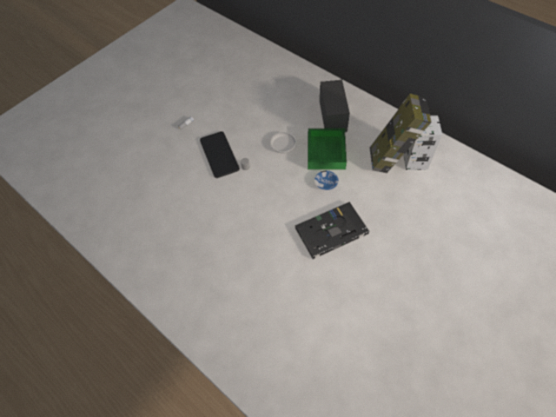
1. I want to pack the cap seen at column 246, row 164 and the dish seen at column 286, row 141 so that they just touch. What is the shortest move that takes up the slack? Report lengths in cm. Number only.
8.0
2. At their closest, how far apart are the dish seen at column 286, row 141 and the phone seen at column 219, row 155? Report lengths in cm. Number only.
10.4
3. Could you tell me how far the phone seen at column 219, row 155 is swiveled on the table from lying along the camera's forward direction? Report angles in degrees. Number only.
18
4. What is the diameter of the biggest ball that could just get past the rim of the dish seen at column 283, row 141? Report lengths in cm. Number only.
6.9
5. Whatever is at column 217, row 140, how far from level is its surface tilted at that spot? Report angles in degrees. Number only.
0
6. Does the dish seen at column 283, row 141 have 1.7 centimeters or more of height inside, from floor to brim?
nope
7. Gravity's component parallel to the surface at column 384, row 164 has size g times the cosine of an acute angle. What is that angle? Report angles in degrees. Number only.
0
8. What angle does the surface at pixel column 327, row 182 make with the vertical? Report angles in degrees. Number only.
88
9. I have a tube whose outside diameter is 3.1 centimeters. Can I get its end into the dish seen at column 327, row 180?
yep
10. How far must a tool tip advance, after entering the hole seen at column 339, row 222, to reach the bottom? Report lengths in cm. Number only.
0.5
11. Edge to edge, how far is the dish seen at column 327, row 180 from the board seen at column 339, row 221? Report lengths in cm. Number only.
5.3
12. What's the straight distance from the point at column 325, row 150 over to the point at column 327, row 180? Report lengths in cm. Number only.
9.7
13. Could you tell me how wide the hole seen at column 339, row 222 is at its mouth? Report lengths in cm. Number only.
3.5
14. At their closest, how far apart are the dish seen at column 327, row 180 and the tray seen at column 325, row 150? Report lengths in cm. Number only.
1.4
